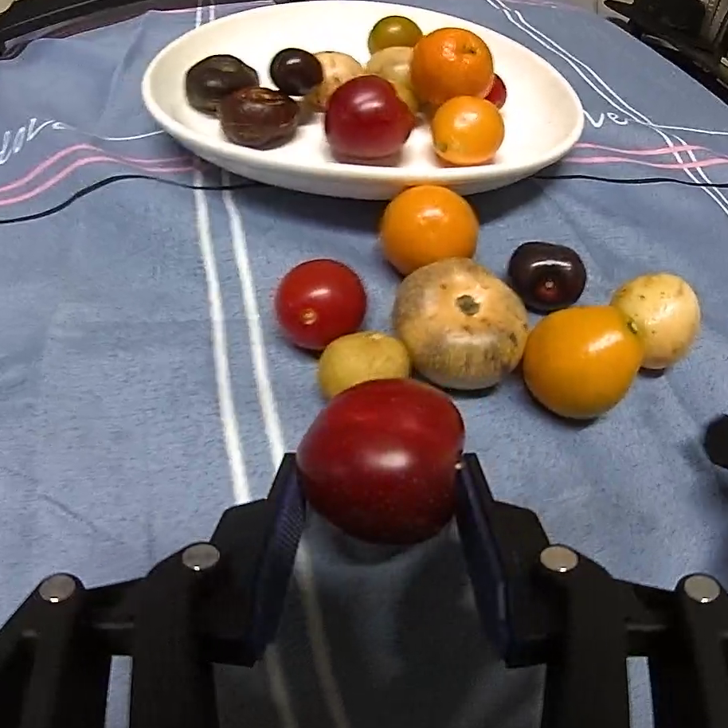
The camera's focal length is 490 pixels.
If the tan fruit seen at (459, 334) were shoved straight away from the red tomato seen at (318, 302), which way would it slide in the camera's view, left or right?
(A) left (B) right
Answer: (B)
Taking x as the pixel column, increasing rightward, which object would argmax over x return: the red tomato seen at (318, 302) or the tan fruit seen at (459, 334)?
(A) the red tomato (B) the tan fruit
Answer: (B)
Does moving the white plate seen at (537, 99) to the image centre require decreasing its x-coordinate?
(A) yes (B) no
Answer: (A)
